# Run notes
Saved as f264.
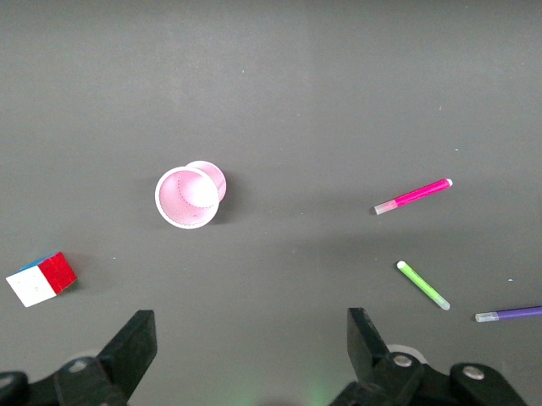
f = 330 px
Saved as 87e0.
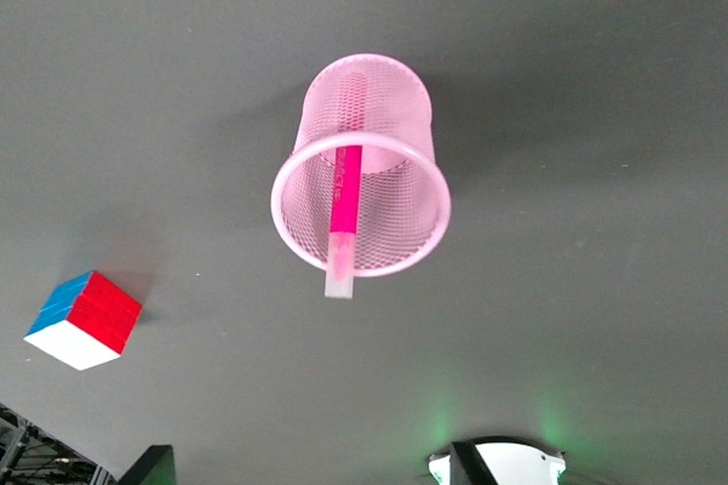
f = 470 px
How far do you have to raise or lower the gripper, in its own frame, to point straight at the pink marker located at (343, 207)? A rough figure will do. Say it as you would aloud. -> Up: ten centimetres
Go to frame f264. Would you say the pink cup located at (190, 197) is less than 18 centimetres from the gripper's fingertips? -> Nope
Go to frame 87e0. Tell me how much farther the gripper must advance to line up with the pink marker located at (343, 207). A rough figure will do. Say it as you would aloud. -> Ten centimetres
